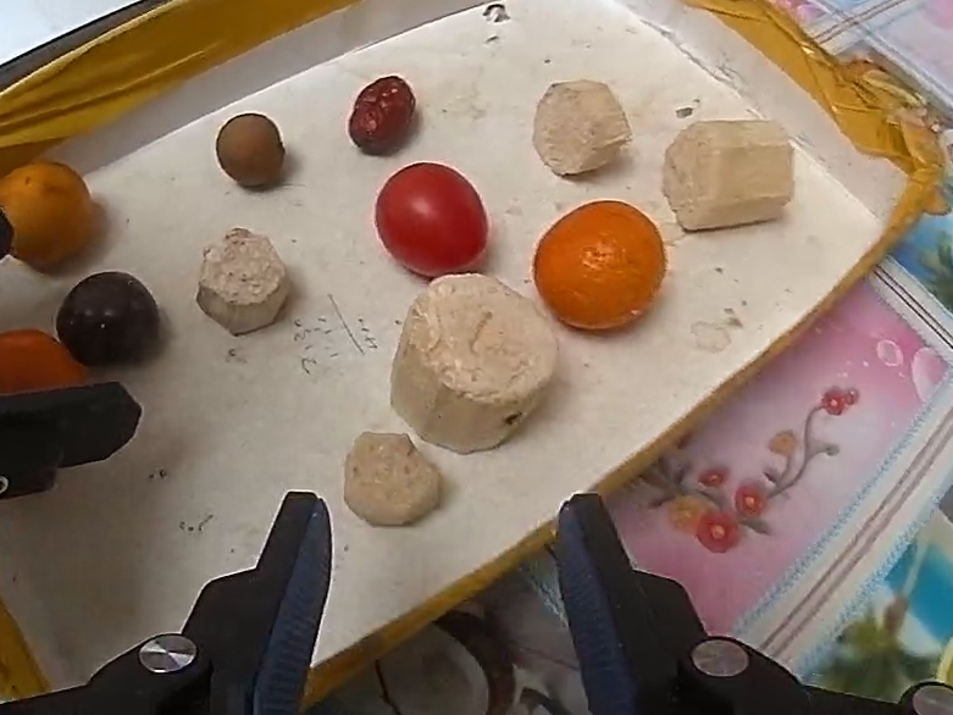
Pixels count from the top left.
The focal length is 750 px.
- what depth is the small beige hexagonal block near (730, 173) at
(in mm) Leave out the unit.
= 208
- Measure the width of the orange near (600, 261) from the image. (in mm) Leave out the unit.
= 34
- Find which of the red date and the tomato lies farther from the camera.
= red date
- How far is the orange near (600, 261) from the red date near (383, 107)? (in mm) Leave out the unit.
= 91
